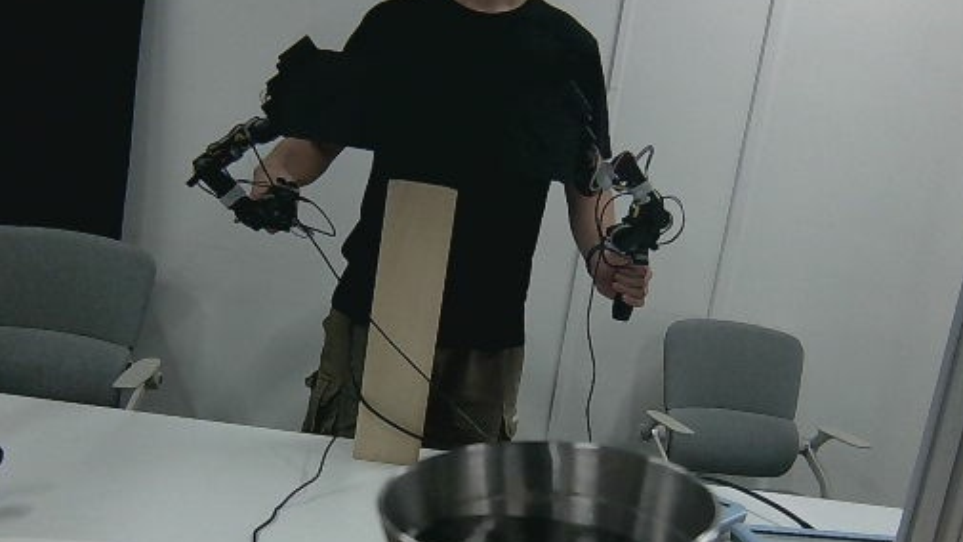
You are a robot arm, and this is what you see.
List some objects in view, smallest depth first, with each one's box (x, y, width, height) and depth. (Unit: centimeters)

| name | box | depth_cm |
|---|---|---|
| wooden plank | [353, 179, 105, 285] | 122.1 |
| gray office chair | [652, 319, 218, 179] | 249.5 |

